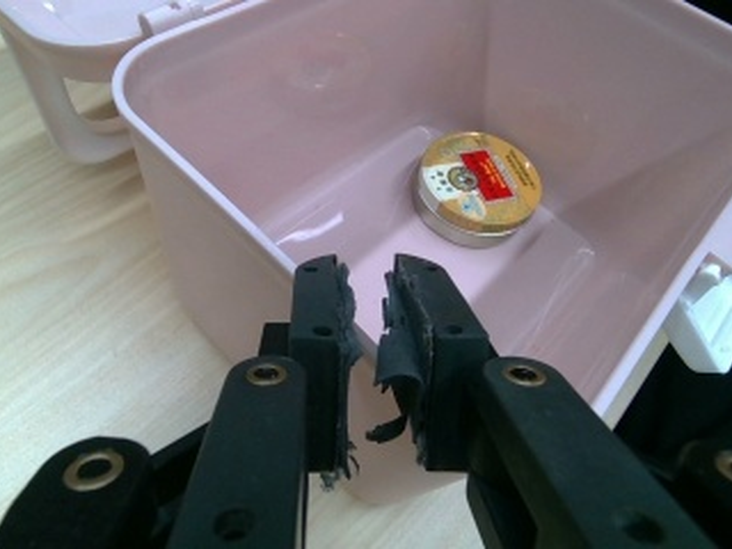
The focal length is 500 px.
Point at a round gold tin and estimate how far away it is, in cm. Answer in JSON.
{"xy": [476, 177], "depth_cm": 28.1}
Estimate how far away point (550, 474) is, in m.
0.052
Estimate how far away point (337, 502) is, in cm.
20.9
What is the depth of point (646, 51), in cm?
22.3
